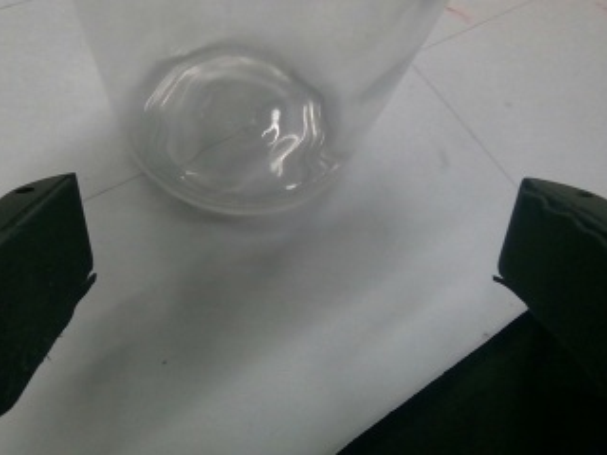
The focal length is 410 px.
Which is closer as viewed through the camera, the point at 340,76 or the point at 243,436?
the point at 243,436

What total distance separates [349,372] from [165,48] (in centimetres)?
13.8

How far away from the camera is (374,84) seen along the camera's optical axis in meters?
0.171

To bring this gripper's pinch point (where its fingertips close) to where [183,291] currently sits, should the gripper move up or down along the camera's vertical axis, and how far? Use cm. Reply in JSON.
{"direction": "down", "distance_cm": 2.4}

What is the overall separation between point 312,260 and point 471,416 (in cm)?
6.7

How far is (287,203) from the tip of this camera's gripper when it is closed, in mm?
36

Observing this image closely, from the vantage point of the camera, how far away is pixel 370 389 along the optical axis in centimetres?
12.6

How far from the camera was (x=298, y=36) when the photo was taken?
0.173 m

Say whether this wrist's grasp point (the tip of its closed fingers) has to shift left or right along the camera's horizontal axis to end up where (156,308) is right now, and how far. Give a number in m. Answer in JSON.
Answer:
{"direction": "left", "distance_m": 0.040}

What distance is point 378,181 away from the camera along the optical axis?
155mm

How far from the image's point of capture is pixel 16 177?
0.128 m

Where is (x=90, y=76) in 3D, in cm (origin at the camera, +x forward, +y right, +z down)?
(14.8, -8.0, -5.7)

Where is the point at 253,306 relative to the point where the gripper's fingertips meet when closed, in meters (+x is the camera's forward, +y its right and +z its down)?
(0.020, -0.012, 0.029)

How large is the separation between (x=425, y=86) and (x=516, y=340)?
0.104 metres

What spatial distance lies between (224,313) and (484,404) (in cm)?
8.4

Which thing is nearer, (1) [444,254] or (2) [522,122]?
(1) [444,254]

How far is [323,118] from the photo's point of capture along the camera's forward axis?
16.0 cm

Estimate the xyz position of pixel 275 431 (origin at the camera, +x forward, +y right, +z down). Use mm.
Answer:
(116, -8, 58)

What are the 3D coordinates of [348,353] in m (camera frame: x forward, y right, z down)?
(0.129, 0.013, 0.039)

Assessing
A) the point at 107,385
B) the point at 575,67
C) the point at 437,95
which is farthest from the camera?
the point at 575,67

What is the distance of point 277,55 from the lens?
0.168 meters

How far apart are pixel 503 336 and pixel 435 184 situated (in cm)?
5.8

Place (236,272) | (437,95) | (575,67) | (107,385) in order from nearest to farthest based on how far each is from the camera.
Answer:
1. (107,385)
2. (236,272)
3. (437,95)
4. (575,67)

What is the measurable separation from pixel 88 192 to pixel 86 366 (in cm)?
5.6

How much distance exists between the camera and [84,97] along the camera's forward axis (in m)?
0.144

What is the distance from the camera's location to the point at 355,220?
0.482 feet
